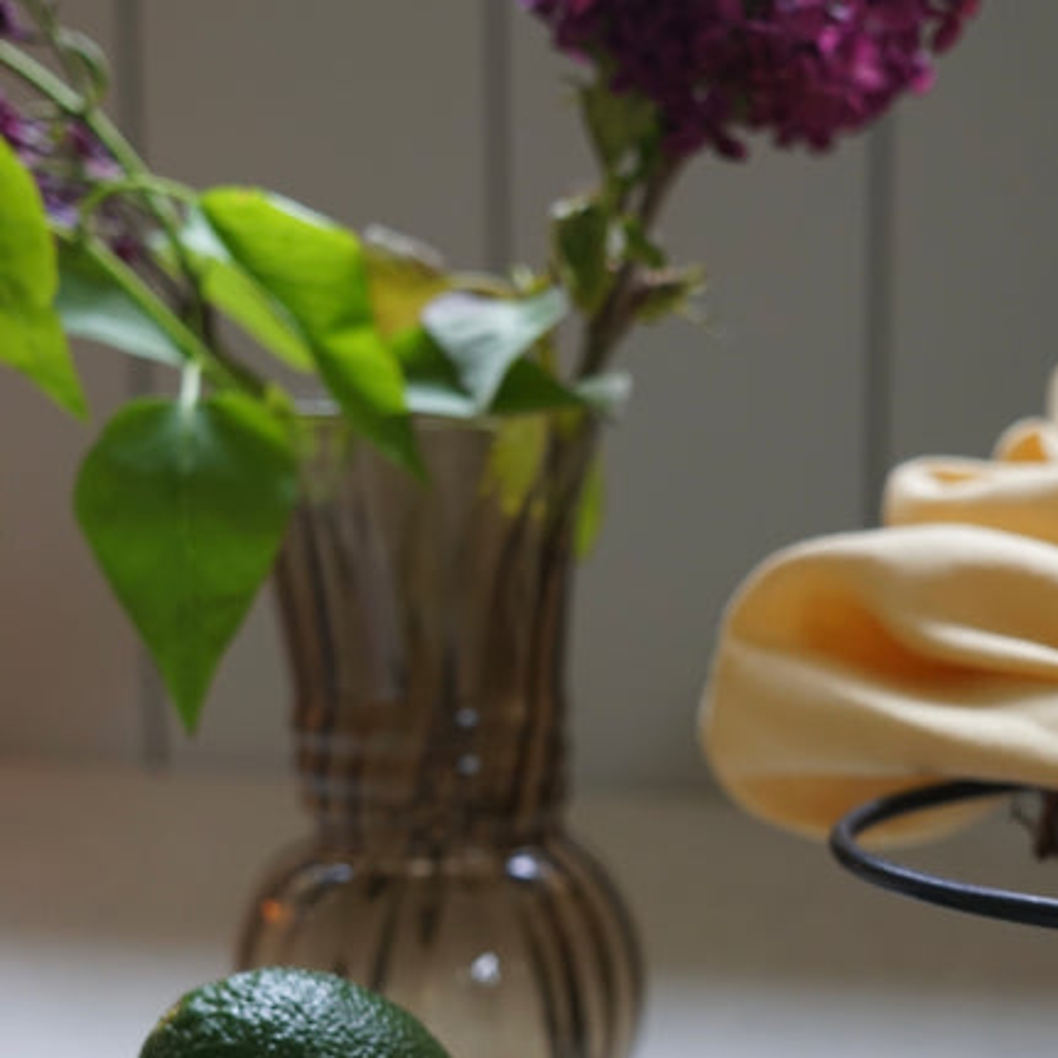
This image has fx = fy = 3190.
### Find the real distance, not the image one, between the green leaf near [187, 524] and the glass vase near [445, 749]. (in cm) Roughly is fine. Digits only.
9

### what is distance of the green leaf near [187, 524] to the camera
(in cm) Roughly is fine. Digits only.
66

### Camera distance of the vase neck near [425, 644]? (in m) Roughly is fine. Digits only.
0.71

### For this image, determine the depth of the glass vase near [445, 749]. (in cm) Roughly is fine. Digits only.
72

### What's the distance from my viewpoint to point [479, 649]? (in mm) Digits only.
719

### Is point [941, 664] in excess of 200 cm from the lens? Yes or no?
No.

